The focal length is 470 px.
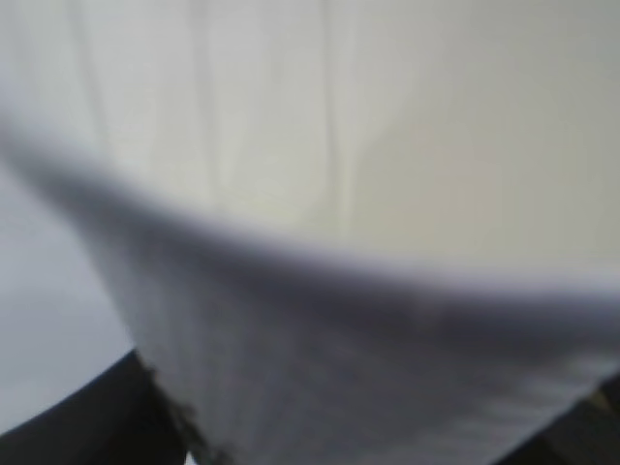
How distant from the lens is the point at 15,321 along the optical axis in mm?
336

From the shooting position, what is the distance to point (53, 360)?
32.3cm

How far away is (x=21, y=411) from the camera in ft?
0.97

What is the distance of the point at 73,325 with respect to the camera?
34.7 centimetres
